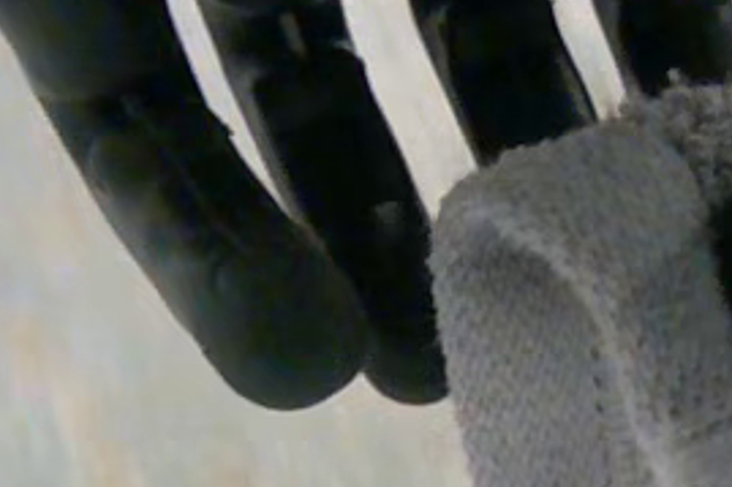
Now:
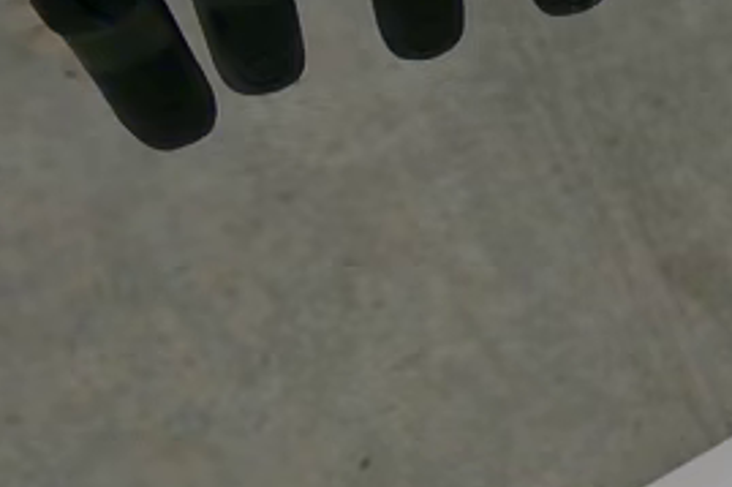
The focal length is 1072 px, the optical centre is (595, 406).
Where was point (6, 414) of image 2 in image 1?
out of view
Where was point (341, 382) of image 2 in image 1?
out of view
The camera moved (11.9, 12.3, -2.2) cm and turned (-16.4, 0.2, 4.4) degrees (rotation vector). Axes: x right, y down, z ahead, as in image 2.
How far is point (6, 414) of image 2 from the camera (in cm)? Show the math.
In image 1: out of view, so can't triangulate
Estimated depth ≈ 60.6 cm
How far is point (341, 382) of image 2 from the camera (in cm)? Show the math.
In image 1: out of view, so can't triangulate
Estimated depth ≈ 64.5 cm
